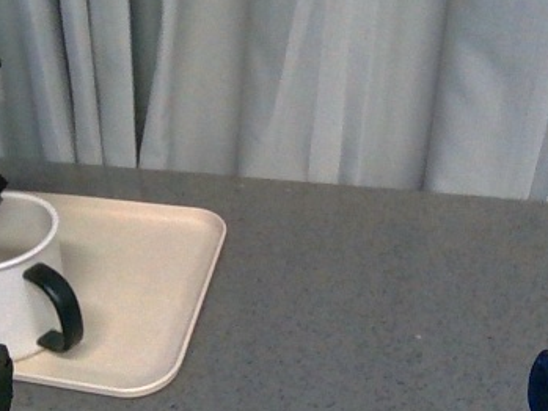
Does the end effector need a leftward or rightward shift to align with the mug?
left

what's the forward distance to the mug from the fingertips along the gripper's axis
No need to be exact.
239 millimeters

